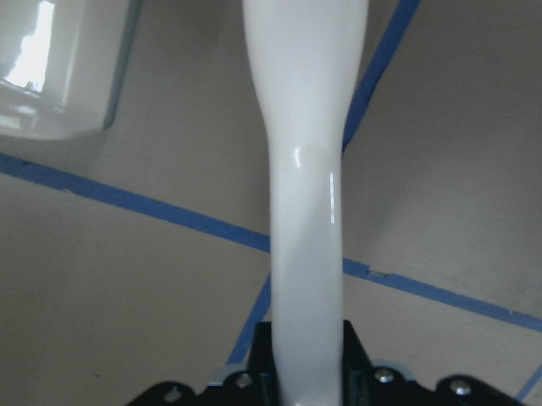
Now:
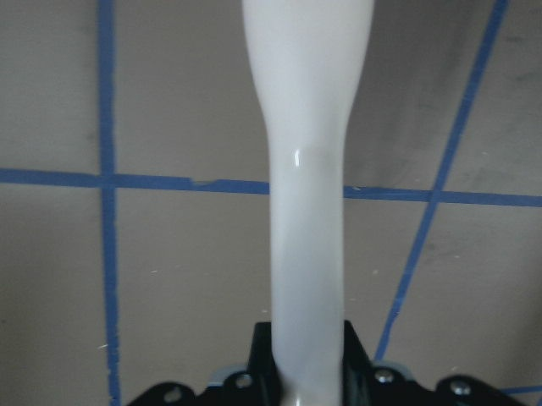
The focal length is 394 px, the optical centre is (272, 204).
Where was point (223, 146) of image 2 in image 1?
[414, 243]
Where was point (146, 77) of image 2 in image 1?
[380, 157]
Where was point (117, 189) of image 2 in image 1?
hidden
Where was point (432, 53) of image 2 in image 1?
out of view
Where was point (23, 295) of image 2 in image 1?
[130, 351]
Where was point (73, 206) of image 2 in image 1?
[238, 268]
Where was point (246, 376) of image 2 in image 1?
on the gripper
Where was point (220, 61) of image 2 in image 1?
[454, 161]
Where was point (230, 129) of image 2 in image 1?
[429, 228]
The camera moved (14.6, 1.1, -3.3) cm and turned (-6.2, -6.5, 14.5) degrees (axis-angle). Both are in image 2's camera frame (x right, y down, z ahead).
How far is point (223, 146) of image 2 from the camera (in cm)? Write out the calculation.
In image 1: (414, 243)
Lens distortion: small
Without the rotation = (414, 243) rotated by (6.2, 6.5, -14.5) degrees = (467, 157)
Disparity in x = 467 - 223 = 244 px
Pixels from centre = 467 - 272 = 195 px
Depth = (focal length · move right - pixels from centre · move ahead) / disparity = (394 · 14.6 - 195 · (-3.3)) / 244 = (5752.4 - (-643.5)) / 244 = 6395.9 / 244 = 26.2 cm
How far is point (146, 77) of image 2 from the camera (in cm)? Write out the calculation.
In image 1: (380, 157)
Lens distortion: small
Without the rotation = (380, 157) rotated by (6.2, 6.5, -14.5) degrees = (411, 78)
Disparity in x = 411 - 146 = 265 px
Pixels from centre = 411 - 272 = 139 px
Depth = (focal length · move right - pixels from centre · move ahead) / disparity = (394 · 14.6 - 139 · (-3.3)) / 265 = (5752.4 - (-458.7)) / 265 = 6211.1 / 265 = 23.4 cm
